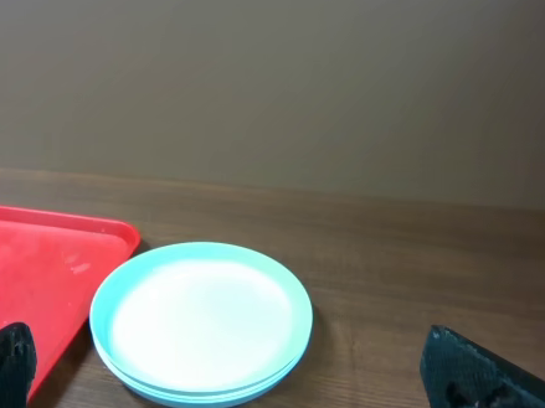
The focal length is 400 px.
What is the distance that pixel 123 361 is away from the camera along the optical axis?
29.2 cm

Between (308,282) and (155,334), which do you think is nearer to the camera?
(155,334)

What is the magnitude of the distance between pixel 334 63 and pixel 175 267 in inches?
13.56

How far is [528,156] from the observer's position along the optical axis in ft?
1.95

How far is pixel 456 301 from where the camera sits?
416 mm

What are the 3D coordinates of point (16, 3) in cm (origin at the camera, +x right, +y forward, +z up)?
(-36.1, 52.3, 28.5)

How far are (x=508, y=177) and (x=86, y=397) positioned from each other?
1.972ft

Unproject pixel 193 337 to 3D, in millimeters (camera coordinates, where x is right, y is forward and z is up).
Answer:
(-66, 327, -110)

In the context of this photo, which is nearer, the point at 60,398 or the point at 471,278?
the point at 60,398

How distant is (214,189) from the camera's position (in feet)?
2.00

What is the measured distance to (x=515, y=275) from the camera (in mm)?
467

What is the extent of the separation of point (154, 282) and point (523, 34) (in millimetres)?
528

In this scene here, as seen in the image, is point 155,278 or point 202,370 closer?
point 202,370

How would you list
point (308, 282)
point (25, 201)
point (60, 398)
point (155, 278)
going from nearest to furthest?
1. point (60, 398)
2. point (155, 278)
3. point (308, 282)
4. point (25, 201)

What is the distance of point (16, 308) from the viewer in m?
0.34

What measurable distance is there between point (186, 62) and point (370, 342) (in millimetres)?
427

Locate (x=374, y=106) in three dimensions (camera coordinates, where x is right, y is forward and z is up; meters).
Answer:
(0.139, 0.572, 0.136)

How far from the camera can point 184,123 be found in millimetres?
594

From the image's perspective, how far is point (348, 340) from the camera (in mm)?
354

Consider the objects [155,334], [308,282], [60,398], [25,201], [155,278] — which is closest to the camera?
[60,398]

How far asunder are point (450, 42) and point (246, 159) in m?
0.31

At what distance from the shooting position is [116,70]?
0.56 m

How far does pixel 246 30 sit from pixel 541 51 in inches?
14.59
